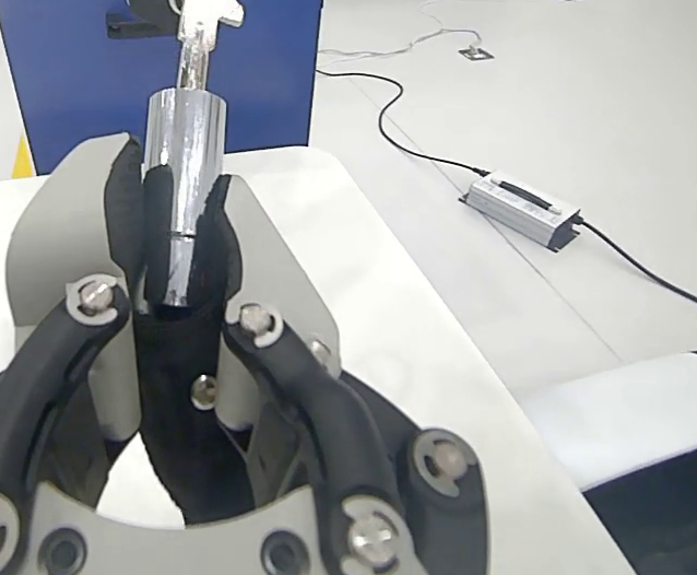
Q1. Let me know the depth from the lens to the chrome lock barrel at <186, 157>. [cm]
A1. About 10.9 cm.

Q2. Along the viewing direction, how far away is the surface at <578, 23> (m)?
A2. It's roughly 3.033 m from the lens.

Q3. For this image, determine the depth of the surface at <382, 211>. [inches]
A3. Approximately 65.7 in.

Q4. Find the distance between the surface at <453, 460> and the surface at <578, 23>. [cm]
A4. That's roughly 349.9 cm.

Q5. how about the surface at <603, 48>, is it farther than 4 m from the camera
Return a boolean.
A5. false

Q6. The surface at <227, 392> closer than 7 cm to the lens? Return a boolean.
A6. false

